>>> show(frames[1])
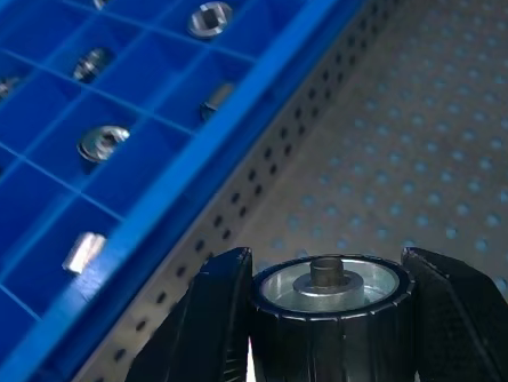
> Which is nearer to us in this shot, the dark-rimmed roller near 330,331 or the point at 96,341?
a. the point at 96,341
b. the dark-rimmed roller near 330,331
b
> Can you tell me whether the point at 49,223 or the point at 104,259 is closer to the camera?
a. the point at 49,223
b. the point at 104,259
b
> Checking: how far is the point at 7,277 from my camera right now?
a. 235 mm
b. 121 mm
a
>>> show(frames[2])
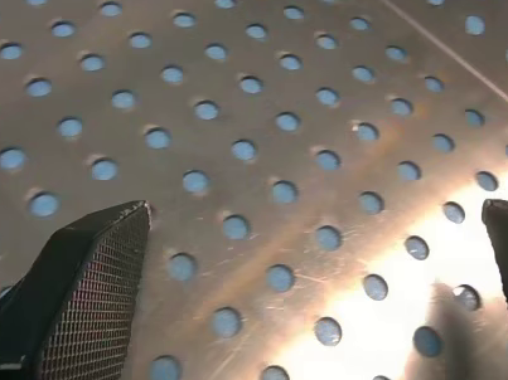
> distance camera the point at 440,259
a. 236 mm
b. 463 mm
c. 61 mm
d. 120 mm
d
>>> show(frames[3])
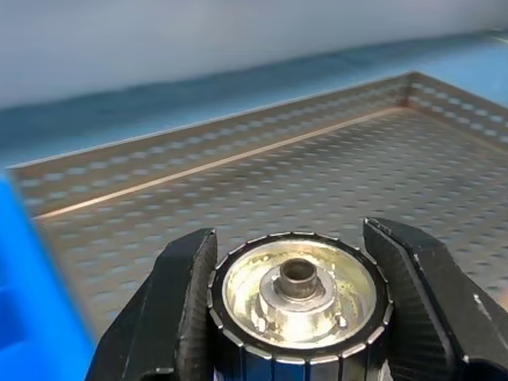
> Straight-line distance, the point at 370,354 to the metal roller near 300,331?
12 mm
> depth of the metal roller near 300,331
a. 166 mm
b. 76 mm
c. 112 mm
b
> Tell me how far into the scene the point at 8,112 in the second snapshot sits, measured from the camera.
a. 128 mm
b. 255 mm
a
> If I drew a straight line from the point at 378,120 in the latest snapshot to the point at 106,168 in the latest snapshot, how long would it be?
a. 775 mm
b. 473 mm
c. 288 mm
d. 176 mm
c
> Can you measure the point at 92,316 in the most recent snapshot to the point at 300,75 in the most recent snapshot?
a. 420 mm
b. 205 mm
a
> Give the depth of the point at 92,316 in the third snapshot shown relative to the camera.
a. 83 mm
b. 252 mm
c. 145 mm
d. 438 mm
b
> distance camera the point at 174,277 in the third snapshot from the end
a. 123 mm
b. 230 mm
b
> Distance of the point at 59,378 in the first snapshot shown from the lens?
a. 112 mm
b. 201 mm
b
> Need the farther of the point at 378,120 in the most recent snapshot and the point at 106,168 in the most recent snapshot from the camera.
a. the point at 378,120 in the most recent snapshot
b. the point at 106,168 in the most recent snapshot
a
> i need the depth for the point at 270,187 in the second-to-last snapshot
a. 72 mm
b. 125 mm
b
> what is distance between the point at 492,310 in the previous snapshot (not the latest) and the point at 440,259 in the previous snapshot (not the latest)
15 mm
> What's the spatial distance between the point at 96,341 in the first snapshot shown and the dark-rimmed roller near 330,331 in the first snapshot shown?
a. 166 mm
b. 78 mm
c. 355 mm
a
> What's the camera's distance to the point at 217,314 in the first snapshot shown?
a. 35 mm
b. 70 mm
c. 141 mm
b
